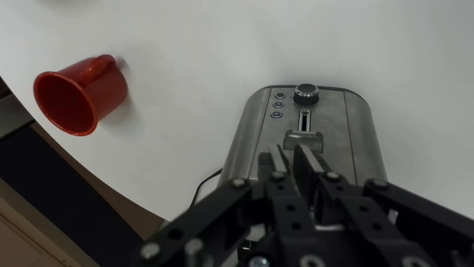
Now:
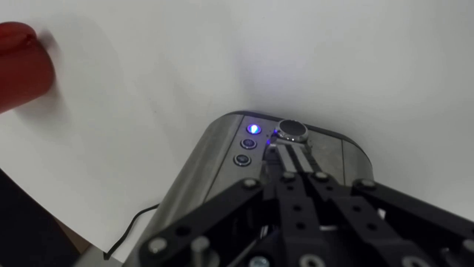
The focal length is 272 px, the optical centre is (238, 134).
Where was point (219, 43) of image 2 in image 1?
[244, 40]
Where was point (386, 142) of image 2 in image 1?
[379, 87]
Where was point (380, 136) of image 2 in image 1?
[373, 83]
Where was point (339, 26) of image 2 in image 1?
[327, 12]
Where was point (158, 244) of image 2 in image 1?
on the gripper
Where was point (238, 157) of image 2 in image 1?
[273, 113]
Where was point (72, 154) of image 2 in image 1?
[144, 147]
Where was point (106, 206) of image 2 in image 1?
[175, 184]
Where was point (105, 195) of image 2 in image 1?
[173, 175]
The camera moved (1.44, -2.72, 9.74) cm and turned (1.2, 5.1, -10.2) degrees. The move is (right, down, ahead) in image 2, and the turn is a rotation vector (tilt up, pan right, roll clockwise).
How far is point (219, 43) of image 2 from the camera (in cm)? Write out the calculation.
In image 1: (244, 40)
Lens distortion: small
Corrected for the turn = (244, 40) rotated by (-1.2, -5.1, 10.2) degrees = (236, 47)
Shift in x = 236 − 219 = 17 px
Pixels from centre = 236 − 238 = -2 px
Depth = (focal length × move right − pixels from centre × move ahead) / shift = (272 × 1.44 − (-2) × 9.74) / 17 = (391.68 − (-19.48)) / 17 = 411.16 / 17 = 24.2 cm
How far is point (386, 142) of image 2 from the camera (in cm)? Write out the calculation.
In image 1: (379, 87)
Lens distortion: small
Corrected for the turn = (379, 87) rotated by (-1.2, -5.1, 10.2) degrees = (355, 117)
Shift in x = 355 − 386 = -31 px
Pixels from centre = 355 − 238 = 117 px
Depth = (focal length × move right − pixels from centre × move ahead) / shift = (272 × 1.44 − 117 × 9.74) / (-31) = (391.68 − 1139.58) / (-31) = -747.9 / (-31) = 24.1 cm
